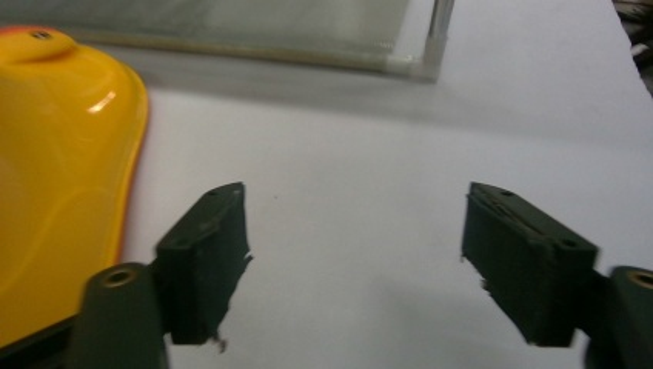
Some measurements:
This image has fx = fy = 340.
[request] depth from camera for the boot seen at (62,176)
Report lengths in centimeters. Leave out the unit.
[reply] 16.6
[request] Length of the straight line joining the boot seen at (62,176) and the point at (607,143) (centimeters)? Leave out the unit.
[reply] 27.4
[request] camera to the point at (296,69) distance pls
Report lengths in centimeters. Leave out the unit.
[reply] 22.5
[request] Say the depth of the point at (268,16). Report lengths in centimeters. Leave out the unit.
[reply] 27.1
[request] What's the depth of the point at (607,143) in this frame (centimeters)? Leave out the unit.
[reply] 16.7
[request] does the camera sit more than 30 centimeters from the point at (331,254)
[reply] No
